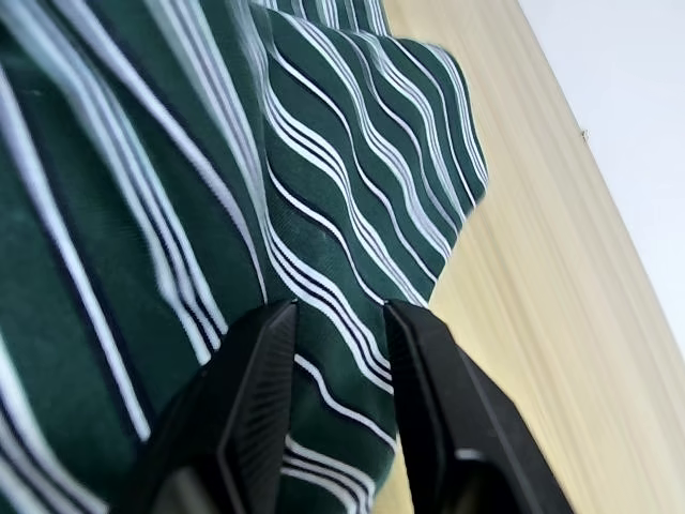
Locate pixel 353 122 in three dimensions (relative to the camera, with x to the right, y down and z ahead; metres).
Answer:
(0.005, -0.069, 0.145)

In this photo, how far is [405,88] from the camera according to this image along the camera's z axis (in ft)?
0.590

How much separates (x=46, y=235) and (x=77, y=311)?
1.6cm

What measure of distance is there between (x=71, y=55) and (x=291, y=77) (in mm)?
72

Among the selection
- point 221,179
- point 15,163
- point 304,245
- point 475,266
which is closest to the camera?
point 15,163

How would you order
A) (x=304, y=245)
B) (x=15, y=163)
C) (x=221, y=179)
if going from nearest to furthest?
(x=15, y=163) < (x=221, y=179) < (x=304, y=245)

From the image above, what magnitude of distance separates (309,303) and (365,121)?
95mm

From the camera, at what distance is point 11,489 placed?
5.4 cm

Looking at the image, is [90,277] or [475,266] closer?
[90,277]

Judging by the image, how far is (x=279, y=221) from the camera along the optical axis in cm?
10.8

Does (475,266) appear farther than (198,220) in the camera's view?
Yes

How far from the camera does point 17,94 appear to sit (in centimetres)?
6.5

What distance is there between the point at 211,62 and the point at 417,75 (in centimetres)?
14.2

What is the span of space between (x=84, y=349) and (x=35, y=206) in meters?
0.030

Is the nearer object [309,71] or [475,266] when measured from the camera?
[309,71]

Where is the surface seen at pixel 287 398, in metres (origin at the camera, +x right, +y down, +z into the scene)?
(-0.014, 0.031, 0.083)

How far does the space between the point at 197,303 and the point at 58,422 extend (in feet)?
0.113

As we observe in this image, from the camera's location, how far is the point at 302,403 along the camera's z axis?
9.6cm

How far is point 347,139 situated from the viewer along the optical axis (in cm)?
13.9

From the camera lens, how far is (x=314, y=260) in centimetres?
11.2

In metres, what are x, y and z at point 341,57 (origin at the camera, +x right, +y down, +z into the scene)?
(0.000, -0.100, 0.148)

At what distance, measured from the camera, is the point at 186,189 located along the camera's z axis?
8.0 centimetres

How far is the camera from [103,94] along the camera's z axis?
0.074m
